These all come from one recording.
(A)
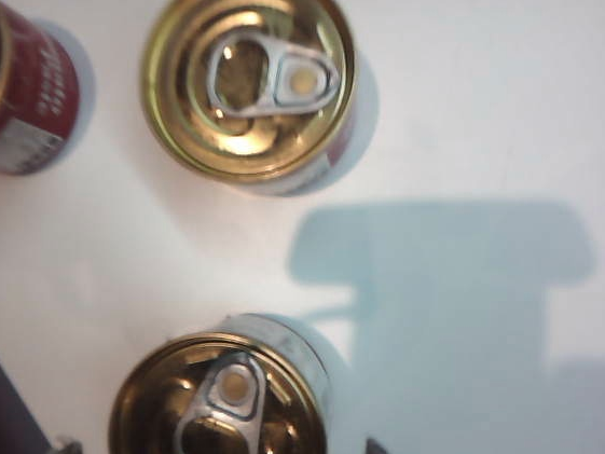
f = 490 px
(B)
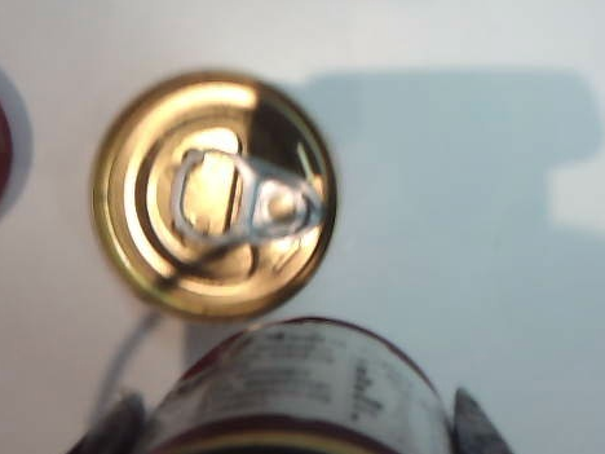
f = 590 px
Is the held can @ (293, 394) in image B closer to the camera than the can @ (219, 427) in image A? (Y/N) Y
